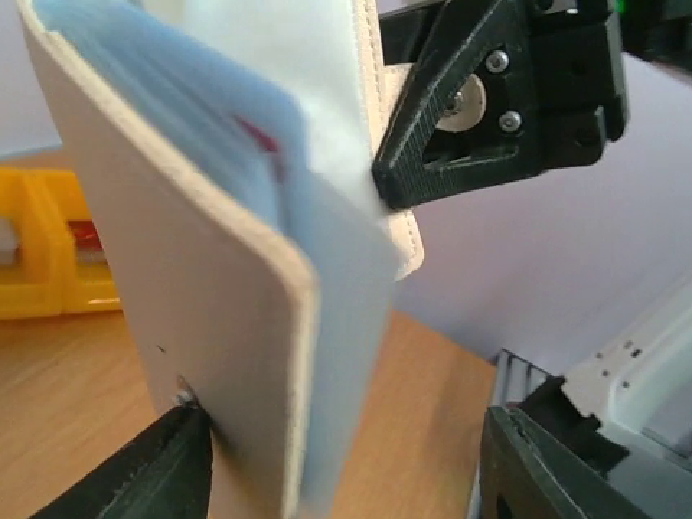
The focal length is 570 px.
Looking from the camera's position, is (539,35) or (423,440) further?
(423,440)

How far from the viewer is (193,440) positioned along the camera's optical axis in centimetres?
9.0

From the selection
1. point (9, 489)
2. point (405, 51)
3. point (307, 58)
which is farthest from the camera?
point (9, 489)

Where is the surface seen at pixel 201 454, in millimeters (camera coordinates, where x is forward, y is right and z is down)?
(95, -24, 32)

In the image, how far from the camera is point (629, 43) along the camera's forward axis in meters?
0.266

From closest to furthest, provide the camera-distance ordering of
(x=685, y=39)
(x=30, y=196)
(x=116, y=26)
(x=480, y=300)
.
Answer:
(x=116, y=26) → (x=685, y=39) → (x=30, y=196) → (x=480, y=300)

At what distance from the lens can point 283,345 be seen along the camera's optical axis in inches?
2.71

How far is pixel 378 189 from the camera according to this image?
0.508 feet

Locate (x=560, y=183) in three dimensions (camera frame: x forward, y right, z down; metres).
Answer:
(0.729, 0.278, -0.098)

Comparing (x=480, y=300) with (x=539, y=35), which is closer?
(x=539, y=35)

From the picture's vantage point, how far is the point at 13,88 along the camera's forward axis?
0.727m

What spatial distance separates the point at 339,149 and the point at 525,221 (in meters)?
0.668

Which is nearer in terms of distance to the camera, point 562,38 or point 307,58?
point 307,58

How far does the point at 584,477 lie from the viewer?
7.0cm

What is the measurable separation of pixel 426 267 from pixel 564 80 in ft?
2.058

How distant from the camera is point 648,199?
70.8 cm

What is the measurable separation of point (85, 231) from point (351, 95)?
0.582 m

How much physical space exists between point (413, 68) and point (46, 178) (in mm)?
547

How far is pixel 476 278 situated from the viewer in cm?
80.6

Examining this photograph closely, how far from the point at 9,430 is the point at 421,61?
422mm

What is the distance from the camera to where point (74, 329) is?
1.761ft

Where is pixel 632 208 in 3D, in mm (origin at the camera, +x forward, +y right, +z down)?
(716, 365, -65)

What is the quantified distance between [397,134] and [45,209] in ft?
1.628
